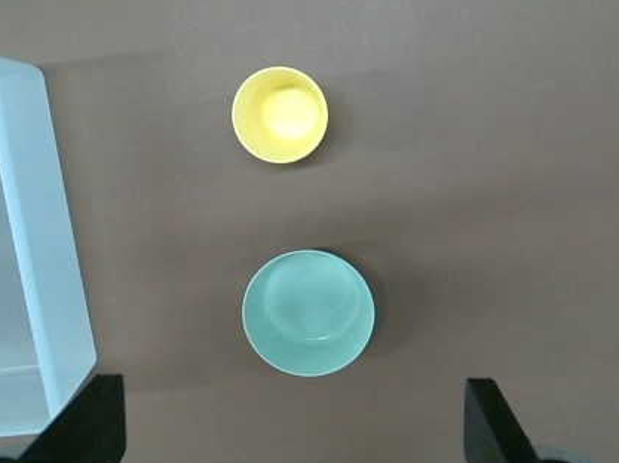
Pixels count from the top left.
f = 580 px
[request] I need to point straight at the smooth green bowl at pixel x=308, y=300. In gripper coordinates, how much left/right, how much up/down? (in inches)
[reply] left 0.6 in / down 4.0 in
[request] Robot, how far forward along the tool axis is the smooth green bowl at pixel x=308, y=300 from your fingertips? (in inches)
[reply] 15.5 in
